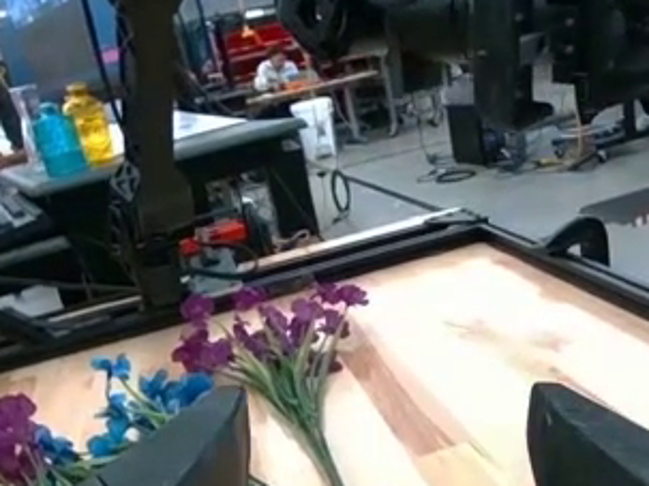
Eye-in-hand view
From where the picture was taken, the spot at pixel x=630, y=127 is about 5.506 meters away.
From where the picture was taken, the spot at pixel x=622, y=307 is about 0.568 meters away.
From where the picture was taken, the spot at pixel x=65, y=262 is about 1.070 meters away.
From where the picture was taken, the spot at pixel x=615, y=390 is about 0.447 meters away.
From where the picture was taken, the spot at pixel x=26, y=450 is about 0.421 meters away.
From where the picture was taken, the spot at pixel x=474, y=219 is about 0.850 meters away.
